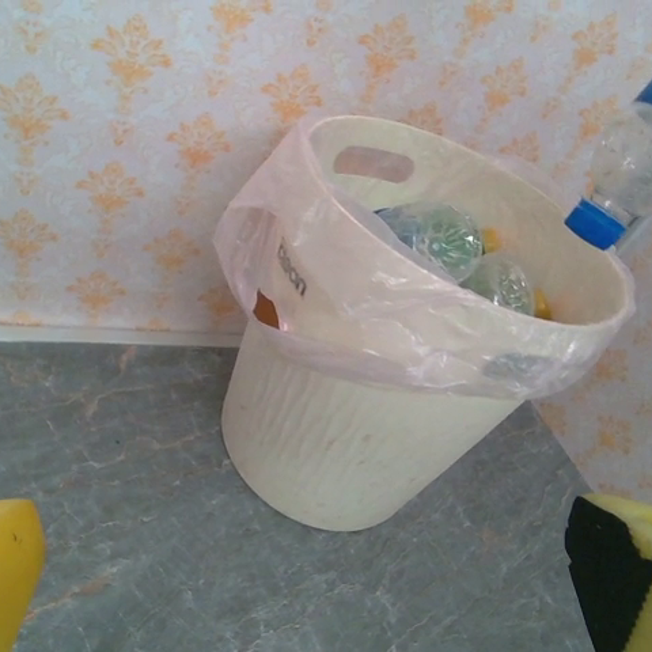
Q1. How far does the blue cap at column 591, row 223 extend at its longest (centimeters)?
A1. 2.9

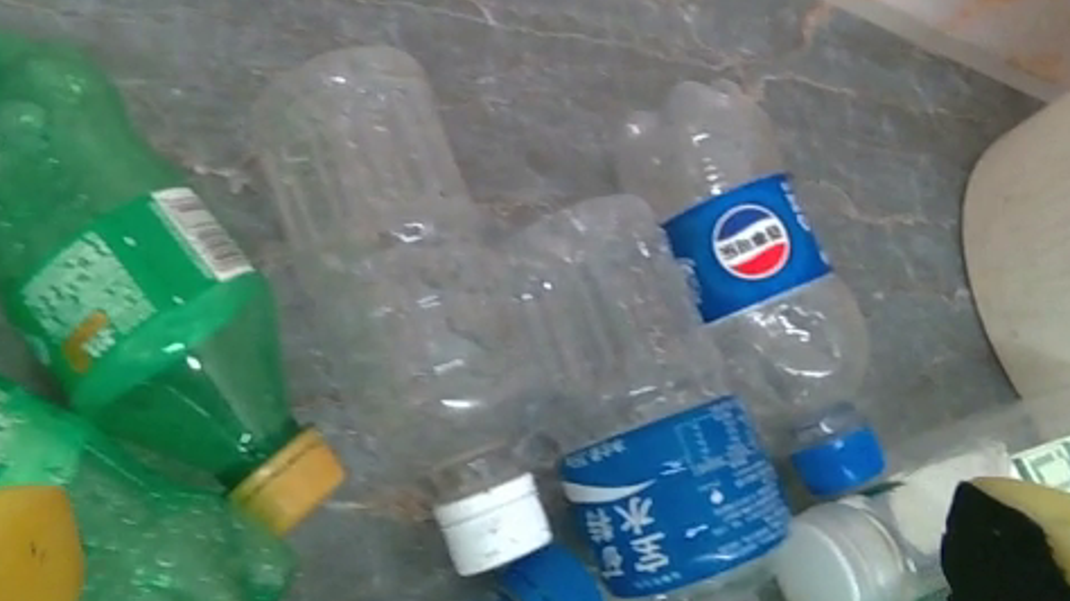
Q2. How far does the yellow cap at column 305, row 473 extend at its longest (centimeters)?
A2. 2.6

